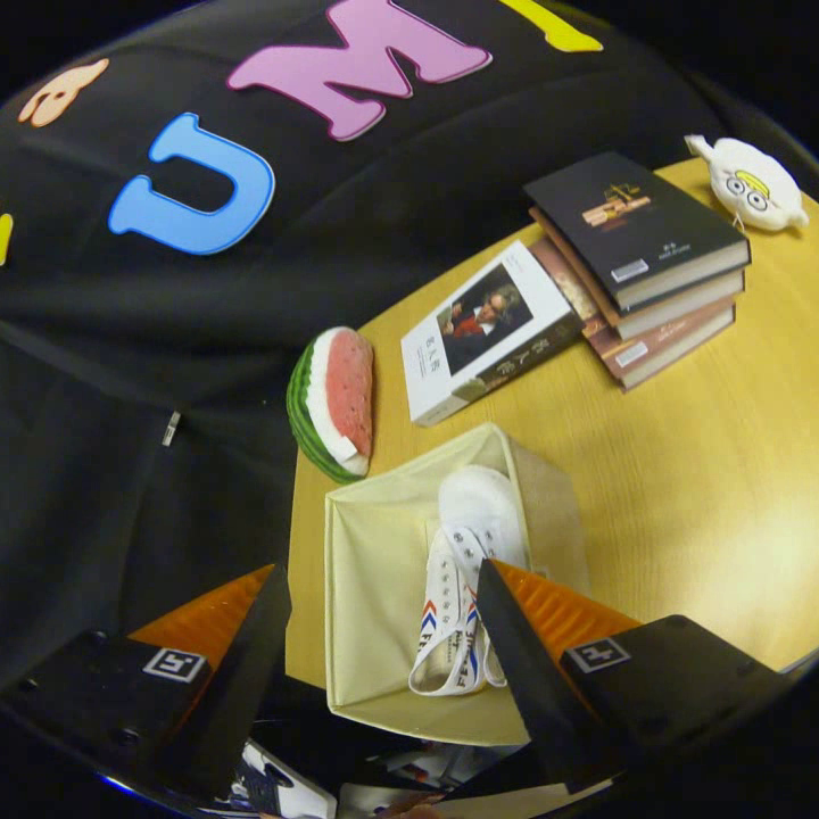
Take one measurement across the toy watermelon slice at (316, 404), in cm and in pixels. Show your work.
Physical size ~ 14.4 cm
Endpoints: (287, 404), (371, 404)
Size in pixels = 371 - 287 = 84 px
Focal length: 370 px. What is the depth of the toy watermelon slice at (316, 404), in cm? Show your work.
Depth = focal length * physical size / size in pixels = 370 * 14.4 / 84 = 63.4 cm
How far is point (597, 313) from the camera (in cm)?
36.1
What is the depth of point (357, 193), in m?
0.59
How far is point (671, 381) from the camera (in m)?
0.31
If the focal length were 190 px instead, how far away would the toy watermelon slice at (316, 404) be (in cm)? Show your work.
Depth = focal length * physical size / size in pixels = 190 * 14.4 / 84 = 32.6 cm
